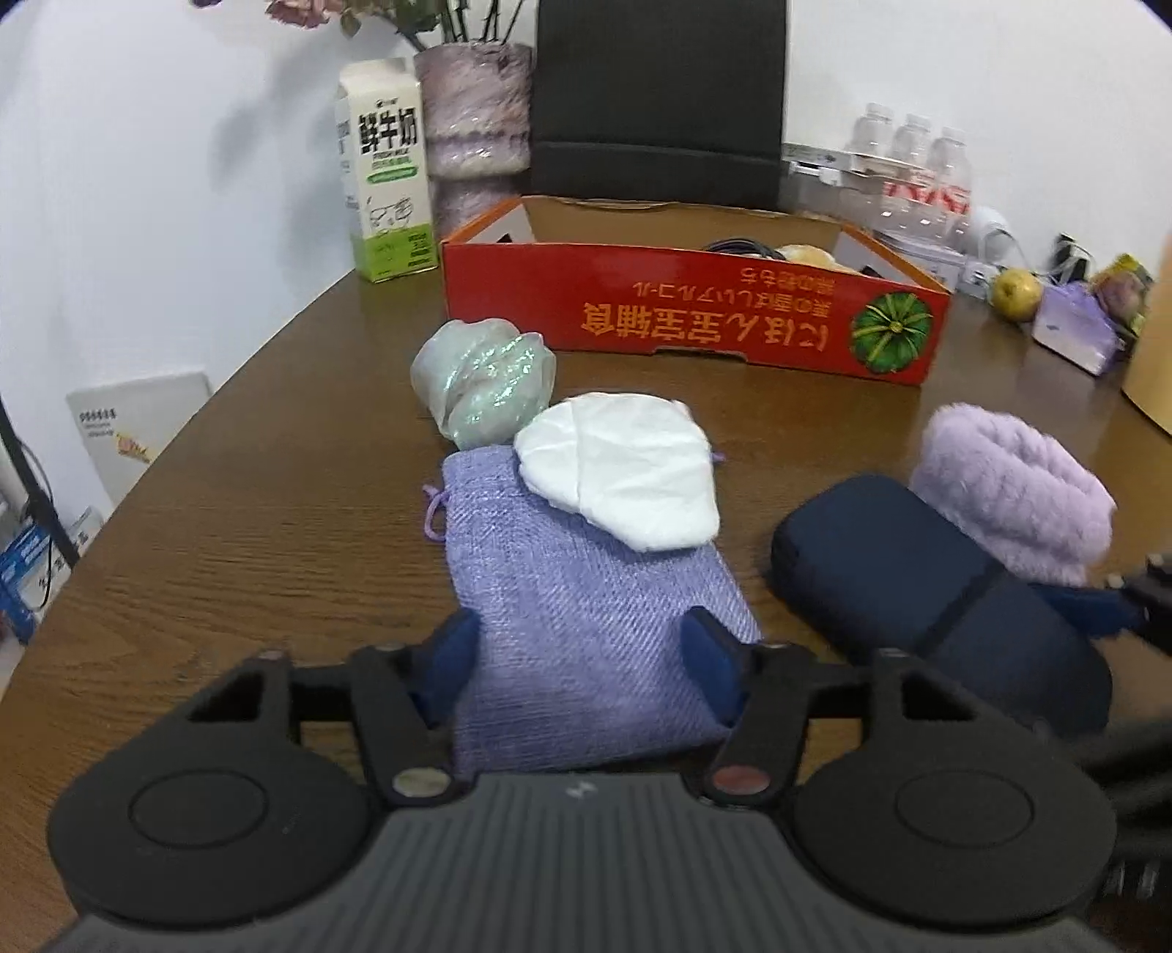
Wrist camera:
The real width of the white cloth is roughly 7 centimeters.
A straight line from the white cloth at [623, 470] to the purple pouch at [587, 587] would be 4 centimeters long.
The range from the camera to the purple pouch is 17 centimeters.
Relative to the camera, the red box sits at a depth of 31 centimeters.
